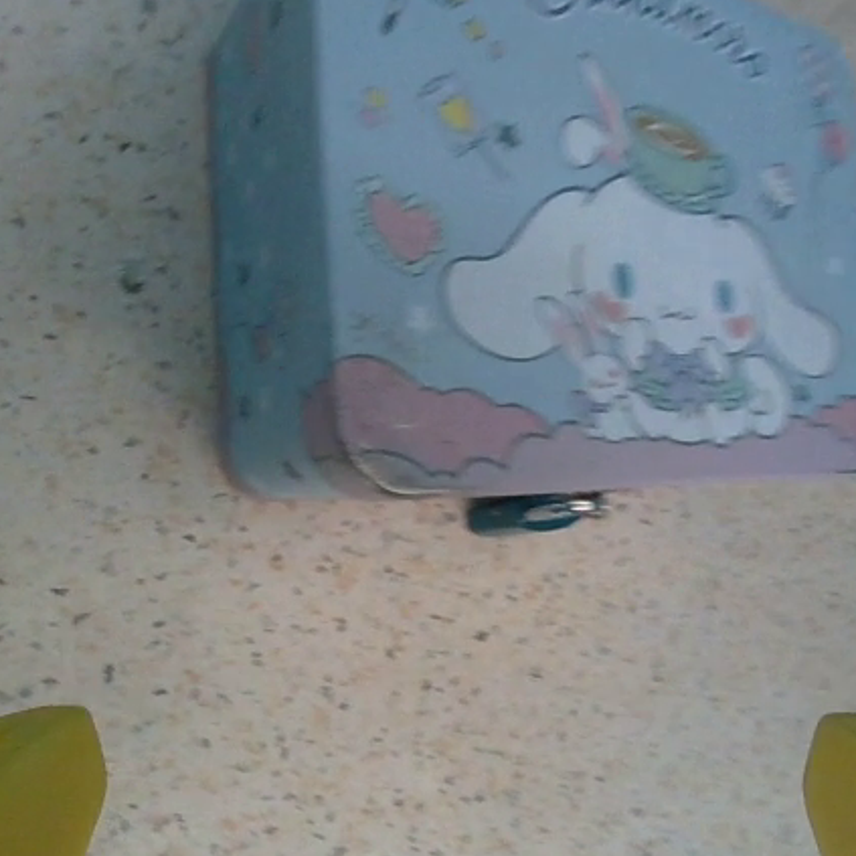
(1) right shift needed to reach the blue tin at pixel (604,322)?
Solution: Yes
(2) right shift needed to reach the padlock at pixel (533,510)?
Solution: Yes
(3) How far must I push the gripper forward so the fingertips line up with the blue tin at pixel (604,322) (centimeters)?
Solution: 9.9 cm
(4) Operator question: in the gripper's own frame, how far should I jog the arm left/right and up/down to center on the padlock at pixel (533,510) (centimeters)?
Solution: 2.1 cm right, 3.5 cm down
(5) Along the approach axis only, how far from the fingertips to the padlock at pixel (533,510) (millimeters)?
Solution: 116 mm
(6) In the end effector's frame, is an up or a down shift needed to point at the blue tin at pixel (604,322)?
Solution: Up
